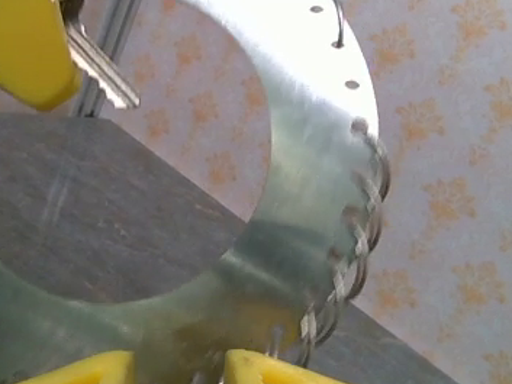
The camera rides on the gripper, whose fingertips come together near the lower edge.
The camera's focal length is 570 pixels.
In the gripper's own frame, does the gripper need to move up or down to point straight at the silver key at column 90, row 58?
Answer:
up
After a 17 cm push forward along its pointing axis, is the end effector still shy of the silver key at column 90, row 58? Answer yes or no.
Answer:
no
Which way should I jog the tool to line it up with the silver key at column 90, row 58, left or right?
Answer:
left
